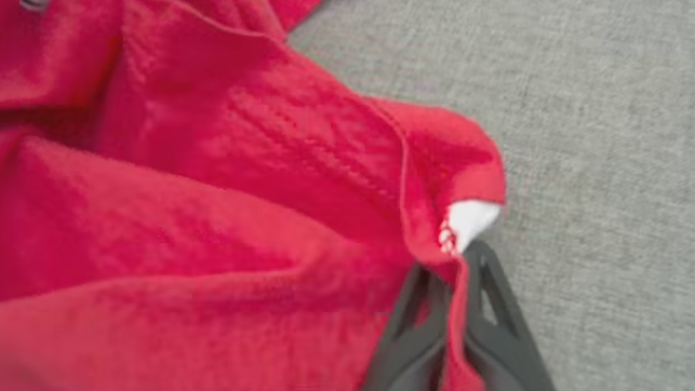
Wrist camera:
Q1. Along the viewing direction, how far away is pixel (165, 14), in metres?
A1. Somewhere near 0.129 metres.

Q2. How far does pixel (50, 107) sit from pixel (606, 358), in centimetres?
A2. About 14.1 centimetres, straight-line.

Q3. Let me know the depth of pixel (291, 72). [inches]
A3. About 5.0 inches.

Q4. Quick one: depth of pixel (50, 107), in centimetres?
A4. It's about 14.3 centimetres away.

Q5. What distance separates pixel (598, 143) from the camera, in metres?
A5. About 0.123 metres from the camera.

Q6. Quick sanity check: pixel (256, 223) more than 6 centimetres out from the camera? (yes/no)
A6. Yes.

